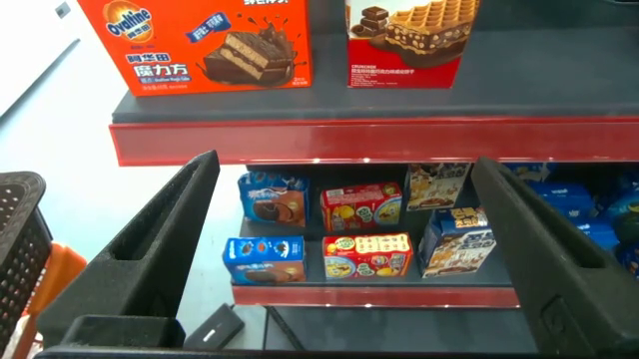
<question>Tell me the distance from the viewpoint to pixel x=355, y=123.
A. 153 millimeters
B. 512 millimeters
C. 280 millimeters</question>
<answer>C</answer>
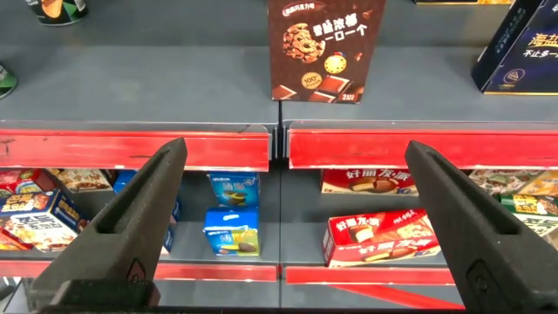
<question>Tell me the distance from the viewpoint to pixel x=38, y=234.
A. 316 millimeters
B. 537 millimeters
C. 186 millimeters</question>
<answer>B</answer>
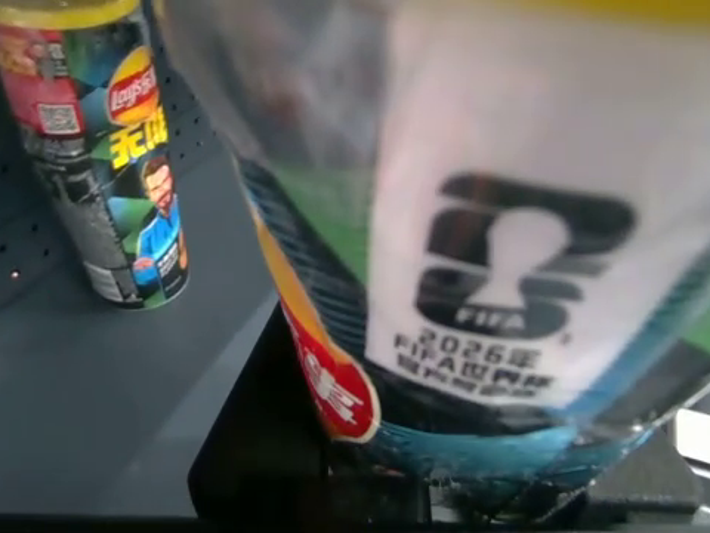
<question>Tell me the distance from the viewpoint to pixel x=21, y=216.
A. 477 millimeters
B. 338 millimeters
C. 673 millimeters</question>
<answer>B</answer>
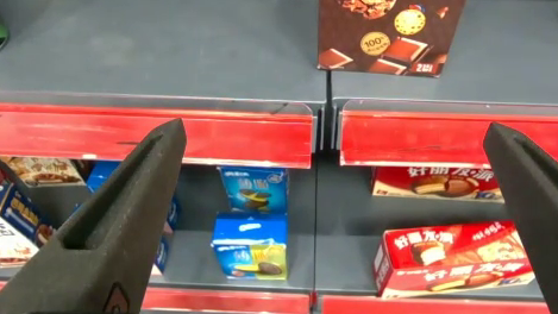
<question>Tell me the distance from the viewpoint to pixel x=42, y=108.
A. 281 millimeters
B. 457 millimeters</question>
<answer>A</answer>
